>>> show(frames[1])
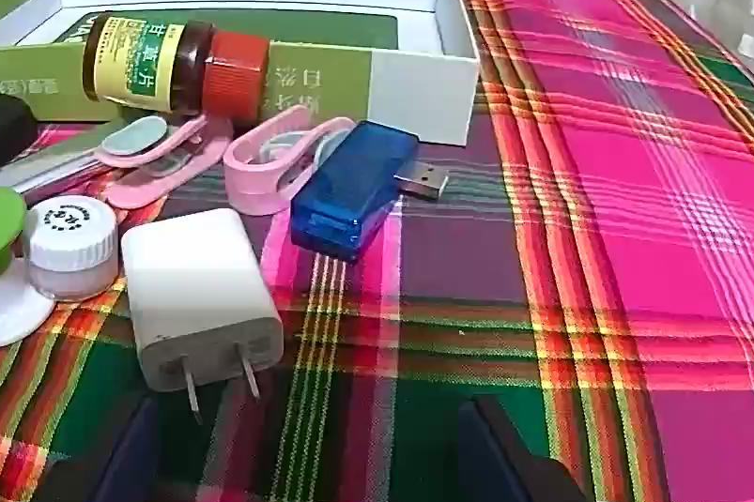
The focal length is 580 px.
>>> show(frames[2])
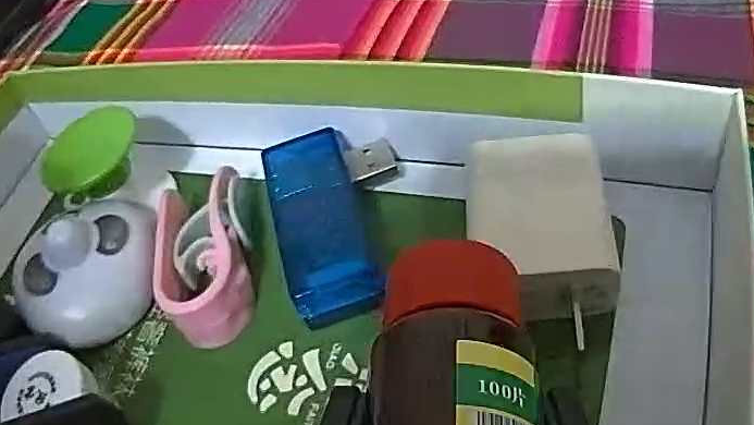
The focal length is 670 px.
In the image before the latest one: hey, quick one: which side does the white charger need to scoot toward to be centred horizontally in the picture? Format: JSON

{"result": "right"}

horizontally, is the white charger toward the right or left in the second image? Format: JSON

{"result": "right"}

